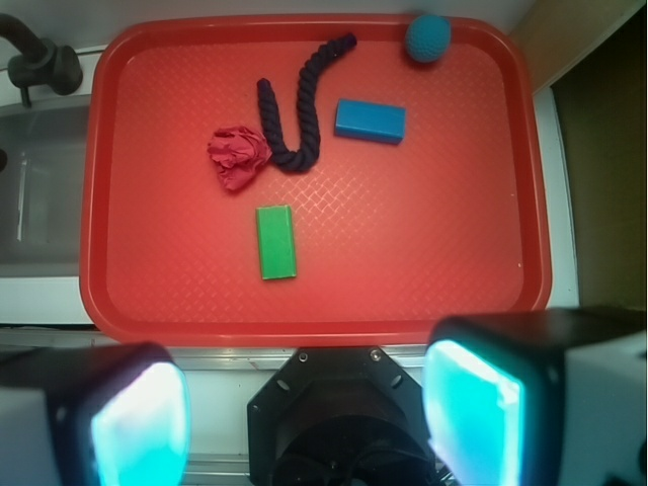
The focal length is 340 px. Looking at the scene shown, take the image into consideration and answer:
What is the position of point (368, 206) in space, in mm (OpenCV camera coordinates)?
(54, -38, 303)

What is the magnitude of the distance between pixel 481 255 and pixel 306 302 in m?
0.165

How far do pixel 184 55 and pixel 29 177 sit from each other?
20.1cm

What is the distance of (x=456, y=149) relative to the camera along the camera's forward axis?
309 millimetres

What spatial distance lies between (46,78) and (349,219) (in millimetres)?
325

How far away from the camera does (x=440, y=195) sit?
304 mm

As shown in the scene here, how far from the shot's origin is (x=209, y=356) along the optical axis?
29.9cm

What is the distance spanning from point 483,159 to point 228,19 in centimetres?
27.7

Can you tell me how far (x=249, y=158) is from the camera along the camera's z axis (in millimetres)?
292

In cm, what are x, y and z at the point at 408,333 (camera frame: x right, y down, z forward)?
(8.4, 7.2, 27.8)

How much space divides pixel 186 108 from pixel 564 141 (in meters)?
0.372

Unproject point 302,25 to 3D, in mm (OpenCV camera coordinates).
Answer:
(-5, -212, 308)

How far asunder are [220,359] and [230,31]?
310mm

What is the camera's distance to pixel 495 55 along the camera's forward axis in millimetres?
312

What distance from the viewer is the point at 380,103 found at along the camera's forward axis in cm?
31.2

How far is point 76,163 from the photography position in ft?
1.044

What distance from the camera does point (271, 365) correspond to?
0.298 m

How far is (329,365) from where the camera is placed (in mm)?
268
